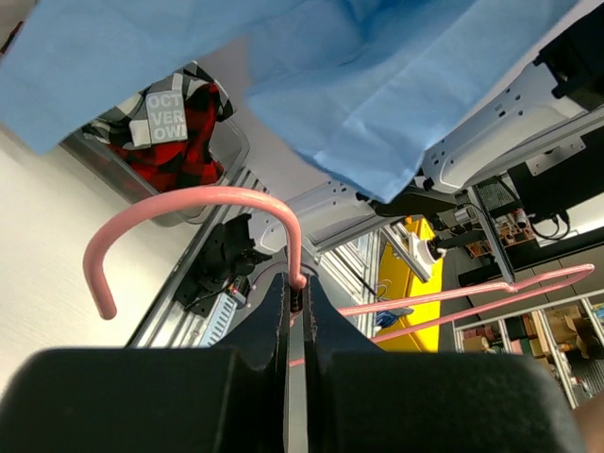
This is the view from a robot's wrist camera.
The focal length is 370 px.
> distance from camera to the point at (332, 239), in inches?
38.9 inches
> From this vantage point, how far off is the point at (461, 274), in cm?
461.3 centimeters
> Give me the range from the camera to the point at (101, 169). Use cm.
57.6 centimeters
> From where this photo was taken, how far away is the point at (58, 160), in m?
0.547 meters
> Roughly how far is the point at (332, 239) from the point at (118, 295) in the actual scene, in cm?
57.5 centimeters
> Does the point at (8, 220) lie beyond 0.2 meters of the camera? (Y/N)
Y
